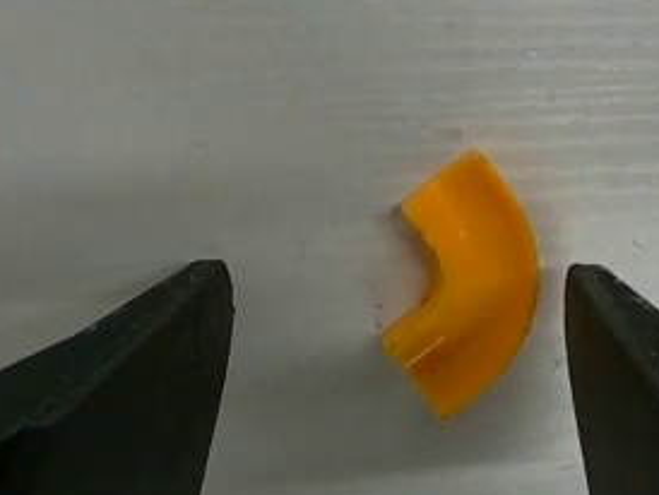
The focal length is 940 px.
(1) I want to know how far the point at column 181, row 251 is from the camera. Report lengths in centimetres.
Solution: 15.8
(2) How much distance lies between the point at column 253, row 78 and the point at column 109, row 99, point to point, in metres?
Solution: 0.023
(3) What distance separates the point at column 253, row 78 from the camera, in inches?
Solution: 6.0
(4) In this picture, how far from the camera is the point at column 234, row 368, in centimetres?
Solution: 16.2
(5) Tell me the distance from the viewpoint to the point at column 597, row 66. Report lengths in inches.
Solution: 6.0
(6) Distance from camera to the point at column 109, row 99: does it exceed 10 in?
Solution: No
